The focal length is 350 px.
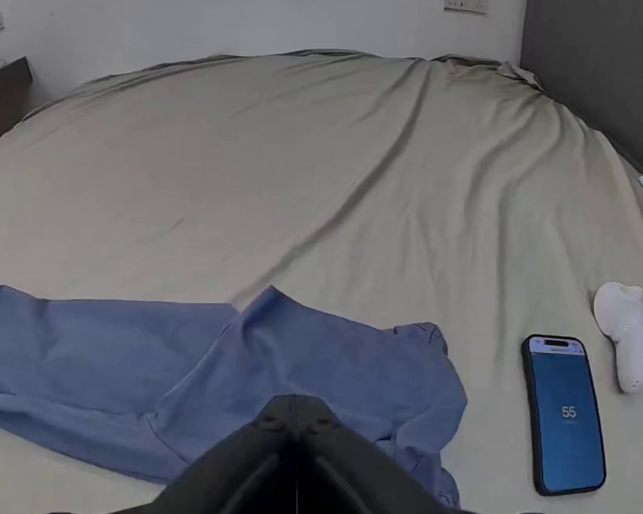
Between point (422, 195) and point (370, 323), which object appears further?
point (422, 195)

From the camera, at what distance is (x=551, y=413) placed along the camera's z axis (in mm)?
236

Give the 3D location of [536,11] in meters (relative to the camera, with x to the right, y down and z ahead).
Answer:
(0.795, -0.877, 0.898)

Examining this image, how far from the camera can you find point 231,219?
0.44 m

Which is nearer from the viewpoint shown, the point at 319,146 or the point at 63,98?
the point at 319,146

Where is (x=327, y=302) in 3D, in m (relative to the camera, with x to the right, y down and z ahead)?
(0.006, 0.044, 0.337)

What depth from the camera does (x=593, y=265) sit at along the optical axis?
0.36 meters

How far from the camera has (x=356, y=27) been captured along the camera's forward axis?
1.13 metres

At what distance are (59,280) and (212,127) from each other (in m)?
0.45

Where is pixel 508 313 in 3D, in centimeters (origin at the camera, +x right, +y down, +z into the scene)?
(19.1, 5.7, 32.0)

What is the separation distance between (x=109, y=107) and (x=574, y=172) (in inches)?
47.85

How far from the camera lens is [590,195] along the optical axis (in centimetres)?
47.7

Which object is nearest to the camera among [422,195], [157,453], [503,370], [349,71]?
[157,453]

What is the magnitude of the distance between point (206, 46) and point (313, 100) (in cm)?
78.1

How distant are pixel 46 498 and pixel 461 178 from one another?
24.95 inches

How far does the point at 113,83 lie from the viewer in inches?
44.15

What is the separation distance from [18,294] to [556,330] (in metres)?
0.63

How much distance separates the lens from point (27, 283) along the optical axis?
35.3cm

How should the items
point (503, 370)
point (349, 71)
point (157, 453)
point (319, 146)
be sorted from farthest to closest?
point (349, 71)
point (319, 146)
point (503, 370)
point (157, 453)

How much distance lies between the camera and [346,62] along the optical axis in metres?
1.08

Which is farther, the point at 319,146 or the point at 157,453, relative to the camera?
the point at 319,146

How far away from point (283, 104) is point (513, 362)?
69.9cm

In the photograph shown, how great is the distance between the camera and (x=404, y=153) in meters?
0.56
